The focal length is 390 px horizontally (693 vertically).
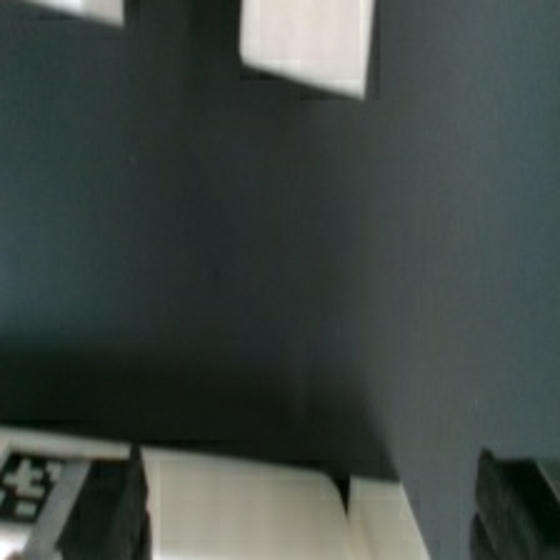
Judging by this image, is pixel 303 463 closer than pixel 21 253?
No

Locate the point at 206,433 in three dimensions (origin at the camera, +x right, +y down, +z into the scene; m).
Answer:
(-0.028, 0.032, 0.142)

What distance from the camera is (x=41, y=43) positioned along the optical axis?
0.118m

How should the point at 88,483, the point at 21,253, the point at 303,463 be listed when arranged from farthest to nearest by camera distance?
the point at 303,463
the point at 21,253
the point at 88,483

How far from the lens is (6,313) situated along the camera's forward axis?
129 mm

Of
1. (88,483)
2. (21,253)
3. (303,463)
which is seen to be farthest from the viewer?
(303,463)

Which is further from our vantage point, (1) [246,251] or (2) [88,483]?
(1) [246,251]

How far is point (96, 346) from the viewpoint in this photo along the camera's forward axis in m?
0.133

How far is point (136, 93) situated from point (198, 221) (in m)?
0.029

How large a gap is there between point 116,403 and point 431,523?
123 millimetres

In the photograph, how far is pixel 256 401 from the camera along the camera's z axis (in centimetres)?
14.2

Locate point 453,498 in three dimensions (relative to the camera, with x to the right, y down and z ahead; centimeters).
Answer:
(6.7, 5.0, 15.7)

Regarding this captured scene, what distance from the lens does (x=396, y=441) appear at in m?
0.150

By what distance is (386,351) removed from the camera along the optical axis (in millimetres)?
144

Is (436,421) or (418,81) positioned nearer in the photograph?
(418,81)

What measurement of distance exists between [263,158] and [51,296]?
2.91 inches

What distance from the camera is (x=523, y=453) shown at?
0.158 meters

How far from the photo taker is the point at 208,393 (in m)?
0.140

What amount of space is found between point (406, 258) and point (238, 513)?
0.076 metres

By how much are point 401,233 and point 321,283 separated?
0.097 feet

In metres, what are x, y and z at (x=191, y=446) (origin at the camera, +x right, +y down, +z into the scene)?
(-0.034, 0.035, 0.143)

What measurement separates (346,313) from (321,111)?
4.1 centimetres

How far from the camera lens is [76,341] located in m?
0.133
